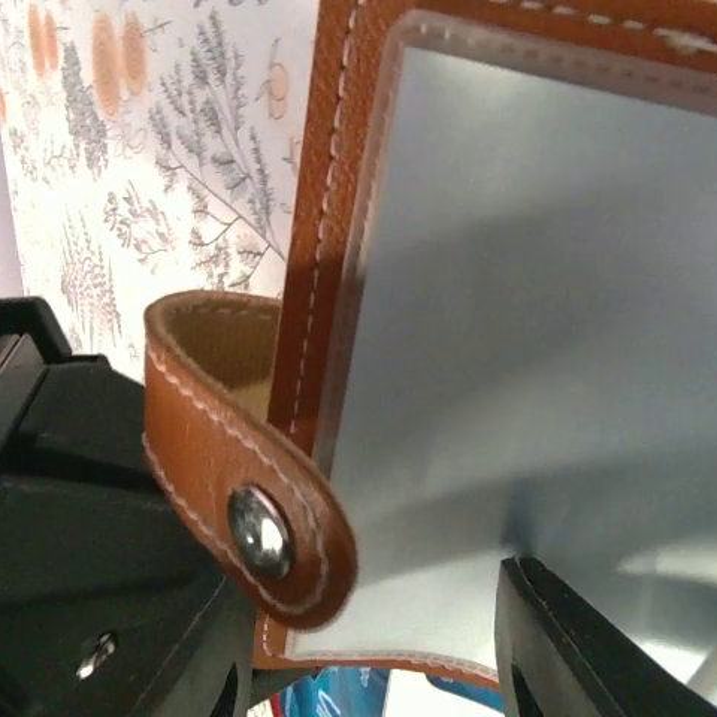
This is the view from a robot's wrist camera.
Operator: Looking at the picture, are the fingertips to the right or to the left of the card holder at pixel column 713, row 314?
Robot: left
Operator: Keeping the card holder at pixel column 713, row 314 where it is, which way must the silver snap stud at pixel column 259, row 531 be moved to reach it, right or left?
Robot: right
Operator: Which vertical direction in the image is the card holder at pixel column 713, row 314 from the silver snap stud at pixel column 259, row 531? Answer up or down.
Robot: up
